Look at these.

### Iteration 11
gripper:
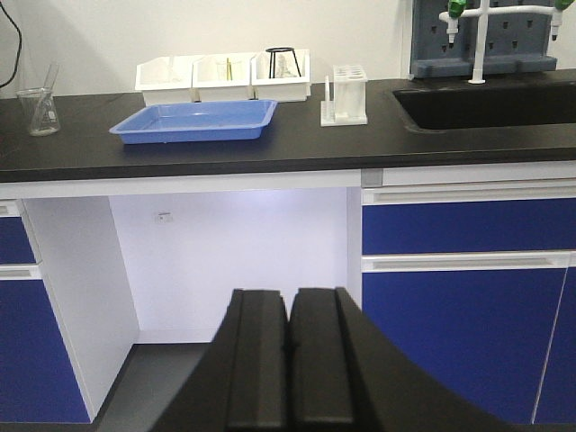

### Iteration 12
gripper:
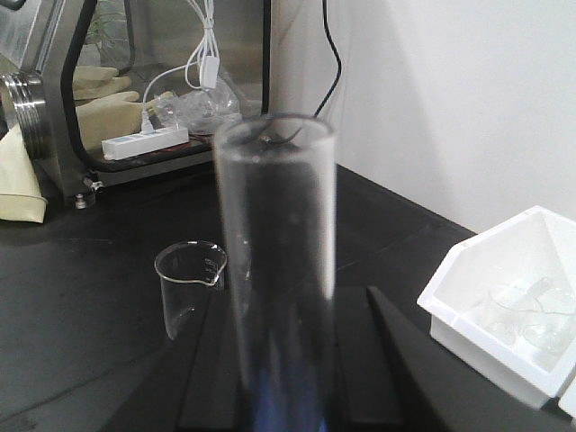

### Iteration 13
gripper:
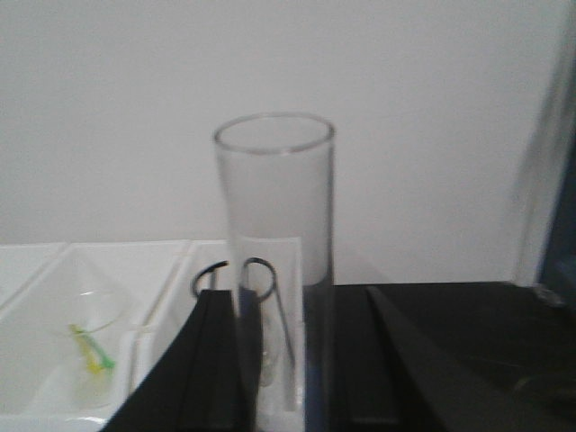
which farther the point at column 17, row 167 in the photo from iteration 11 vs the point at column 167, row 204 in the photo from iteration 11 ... The point at column 167, row 204 in the photo from iteration 11
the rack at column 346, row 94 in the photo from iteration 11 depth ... 0.952 m
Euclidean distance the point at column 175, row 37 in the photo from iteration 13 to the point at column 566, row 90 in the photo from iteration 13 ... 0.469 m
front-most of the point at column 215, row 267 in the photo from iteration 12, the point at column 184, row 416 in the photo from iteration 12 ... The point at column 184, row 416 in the photo from iteration 12
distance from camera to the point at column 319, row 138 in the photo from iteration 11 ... 0.879 m
